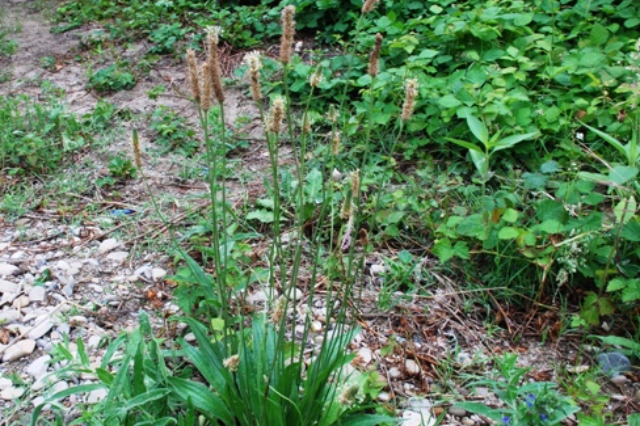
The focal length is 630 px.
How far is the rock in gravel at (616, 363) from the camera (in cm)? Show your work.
Edge pixels: (597, 363), (631, 363)
Actual size ≈ 11.7 cm
Size in the image = 631 − 597 = 34 px
Depth = focal length × actual size ÷ size in the image = 630 × 11.7 ÷ 34 = 216.8 cm
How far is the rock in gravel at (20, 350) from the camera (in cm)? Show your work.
Edge pixels: (1, 357), (35, 343)
Actual size ≈ 13.5 cm
Size in the image = √((35 − 1)² + (357 − 343)²) = 37 px
Depth = focal length × actual size ÷ size in the image = 630 × 13.5 ÷ 37 = 229.9 cm
